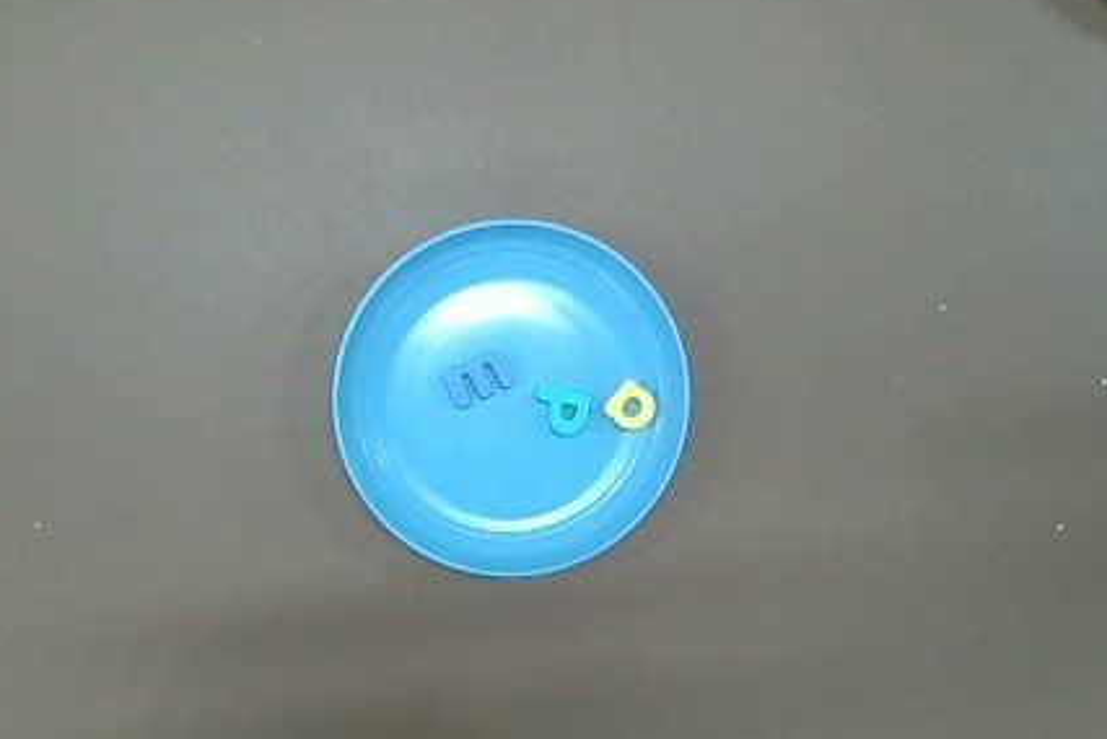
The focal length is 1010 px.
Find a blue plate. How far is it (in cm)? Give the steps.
Location: (512, 392)
Endpoints: (333, 398), (688, 398)
Size in pixels = 688 − 333 = 355 px
Physical size ≈ 19.7 cm
Depth = focal length × physical size ÷ size in pixels = 1010 × 19.7 ÷ 355 = 56.0 cm
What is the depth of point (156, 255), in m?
0.569
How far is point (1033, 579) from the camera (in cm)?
59.7
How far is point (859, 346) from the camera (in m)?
0.580
